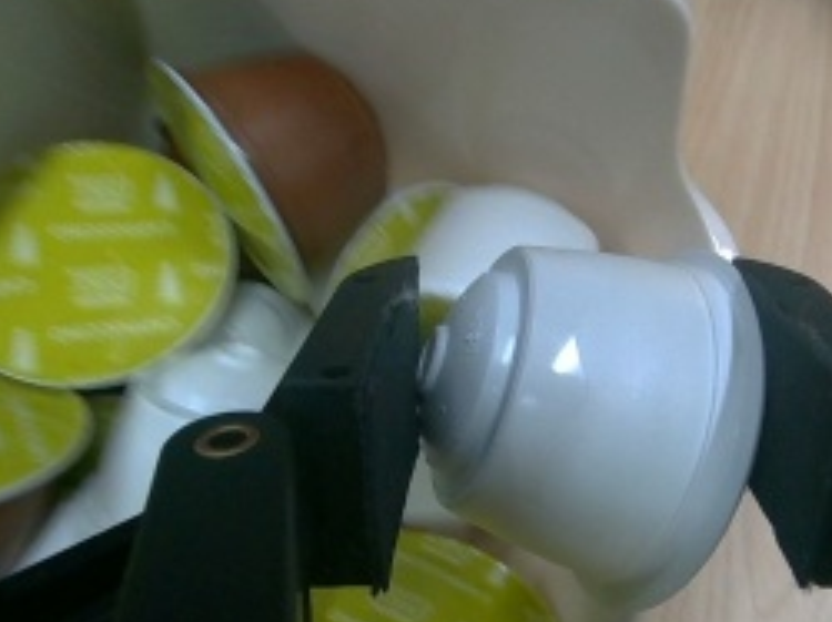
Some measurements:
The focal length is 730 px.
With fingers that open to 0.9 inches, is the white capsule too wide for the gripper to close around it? yes
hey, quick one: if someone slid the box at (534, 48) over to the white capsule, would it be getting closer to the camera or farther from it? closer
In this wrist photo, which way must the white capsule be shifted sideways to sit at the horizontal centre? left
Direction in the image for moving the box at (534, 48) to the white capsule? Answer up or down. down
